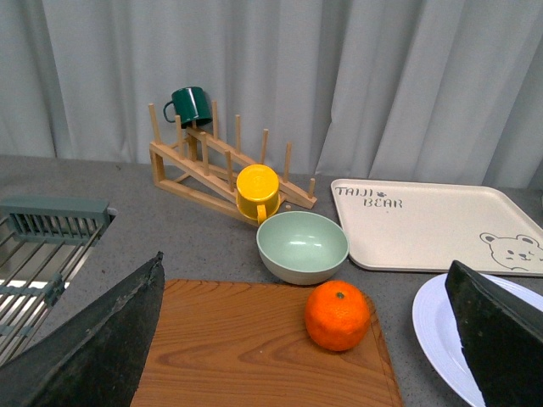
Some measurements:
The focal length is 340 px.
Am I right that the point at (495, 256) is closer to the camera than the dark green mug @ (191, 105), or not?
yes
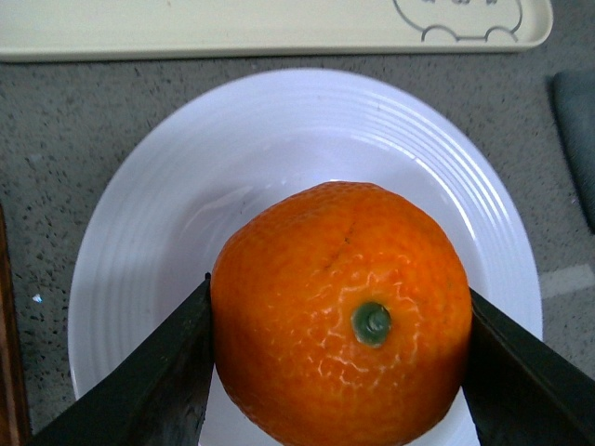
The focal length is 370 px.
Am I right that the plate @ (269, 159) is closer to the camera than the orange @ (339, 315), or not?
no
